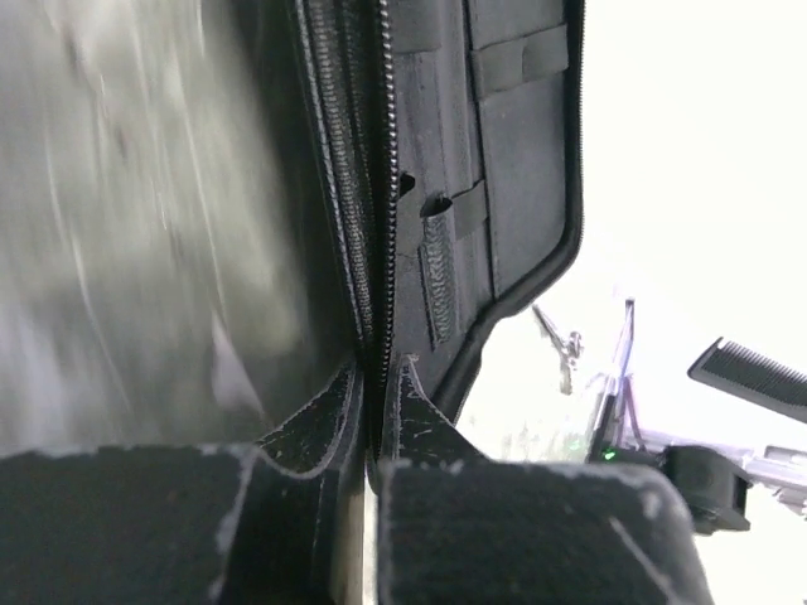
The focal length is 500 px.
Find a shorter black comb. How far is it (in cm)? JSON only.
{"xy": [729, 368], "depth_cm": 27.0}
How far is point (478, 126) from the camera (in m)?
0.19
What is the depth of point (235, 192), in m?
0.11
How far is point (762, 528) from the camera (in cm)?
52.0
